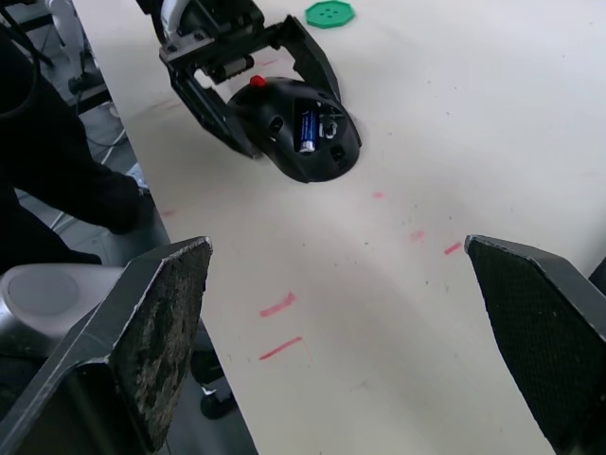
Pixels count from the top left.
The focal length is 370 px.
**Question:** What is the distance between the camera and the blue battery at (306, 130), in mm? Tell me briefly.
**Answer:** The blue battery at (306, 130) sits 235 mm from the camera.

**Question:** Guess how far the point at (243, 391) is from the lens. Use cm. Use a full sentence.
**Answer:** Along the camera's viewing axis, the point at (243, 391) is 16.9 cm out.

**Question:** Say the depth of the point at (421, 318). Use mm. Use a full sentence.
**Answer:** The camera sees the point at (421, 318) at a depth of 180 mm.

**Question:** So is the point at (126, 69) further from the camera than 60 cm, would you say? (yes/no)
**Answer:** no

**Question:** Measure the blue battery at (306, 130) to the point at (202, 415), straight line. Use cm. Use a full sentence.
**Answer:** Measured point to point, the blue battery at (306, 130) and the point at (202, 415) are 78.8 cm apart.

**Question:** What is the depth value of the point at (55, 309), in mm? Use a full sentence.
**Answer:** The estimated depth of the point at (55, 309) from the camera is 351 mm.

